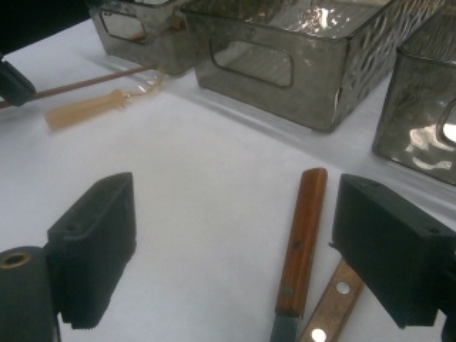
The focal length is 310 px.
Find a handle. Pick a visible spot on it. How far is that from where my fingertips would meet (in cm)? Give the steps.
Where the fingertips would meet: pixel (230, 189), depth: about 11.2 cm
Handle: pixel (309, 198), depth: about 18.9 cm
Forward = object depth - fingertip depth = 18.9 - 11.2 = 7.7 cm
Right of the fingertips: about 5.4 cm
Down from the fingertips: about 1.0 cm
Distance = sqrt(forward^2 + right^2 + down^2) = sqrt(7.7^2 + 5.4^2 + 1.0^2) = 9.5 cm
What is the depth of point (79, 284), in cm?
6.6
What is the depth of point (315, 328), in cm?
13.9
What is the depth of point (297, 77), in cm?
22.6
